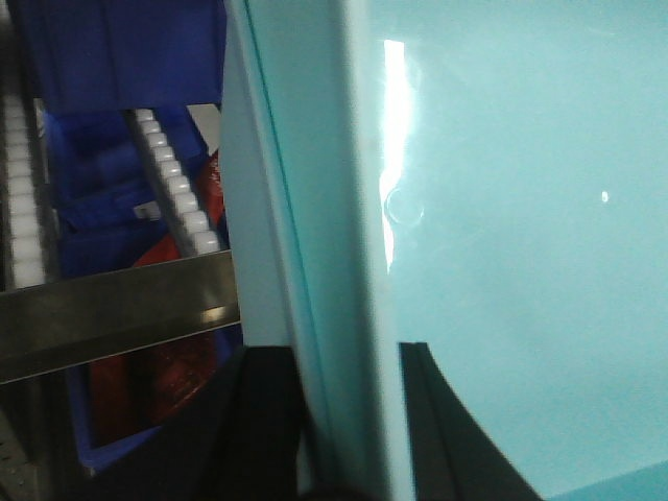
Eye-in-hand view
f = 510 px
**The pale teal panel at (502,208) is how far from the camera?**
~20.4 centimeters.

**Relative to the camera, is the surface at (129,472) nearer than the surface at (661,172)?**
Yes.

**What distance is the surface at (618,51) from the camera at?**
~23.0 centimeters.

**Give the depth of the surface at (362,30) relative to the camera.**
~7.7 centimeters.

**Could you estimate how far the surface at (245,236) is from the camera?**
~17.1 centimeters.

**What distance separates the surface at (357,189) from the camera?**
~8.1 centimeters.

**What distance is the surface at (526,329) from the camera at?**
~20.2 centimeters.

